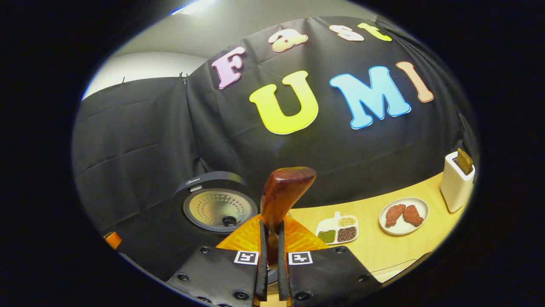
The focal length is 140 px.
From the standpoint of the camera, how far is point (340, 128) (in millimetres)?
582

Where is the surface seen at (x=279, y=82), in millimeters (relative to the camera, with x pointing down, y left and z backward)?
(-441, -35, -642)

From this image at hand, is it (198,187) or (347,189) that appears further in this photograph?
(347,189)

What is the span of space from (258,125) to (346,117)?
17.93 inches

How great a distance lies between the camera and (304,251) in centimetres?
6.8

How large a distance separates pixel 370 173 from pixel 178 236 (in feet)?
3.850

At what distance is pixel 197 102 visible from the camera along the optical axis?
900 mm

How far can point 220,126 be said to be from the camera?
2.698 ft

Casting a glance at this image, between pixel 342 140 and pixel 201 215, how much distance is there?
0.645m

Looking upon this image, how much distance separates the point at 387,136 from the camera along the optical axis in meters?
0.492

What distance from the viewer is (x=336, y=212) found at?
20.11 inches

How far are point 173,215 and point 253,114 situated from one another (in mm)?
856

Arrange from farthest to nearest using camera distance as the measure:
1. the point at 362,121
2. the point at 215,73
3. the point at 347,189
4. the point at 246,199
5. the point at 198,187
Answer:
the point at 215,73 > the point at 347,189 > the point at 362,121 > the point at 246,199 > the point at 198,187

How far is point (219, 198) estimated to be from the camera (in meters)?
0.282

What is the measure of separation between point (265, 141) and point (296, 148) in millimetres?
174

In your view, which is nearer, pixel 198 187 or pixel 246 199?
pixel 198 187

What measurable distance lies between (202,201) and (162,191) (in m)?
0.633

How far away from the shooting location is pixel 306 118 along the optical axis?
0.603 meters

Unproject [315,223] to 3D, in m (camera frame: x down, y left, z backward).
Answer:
(0.335, -0.184, -0.504)

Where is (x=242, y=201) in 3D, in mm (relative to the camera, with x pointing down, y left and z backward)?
(119, 69, -294)

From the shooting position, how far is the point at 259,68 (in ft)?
2.206

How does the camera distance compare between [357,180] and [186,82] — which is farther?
[186,82]

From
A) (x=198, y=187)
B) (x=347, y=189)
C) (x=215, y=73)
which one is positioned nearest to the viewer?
(x=198, y=187)
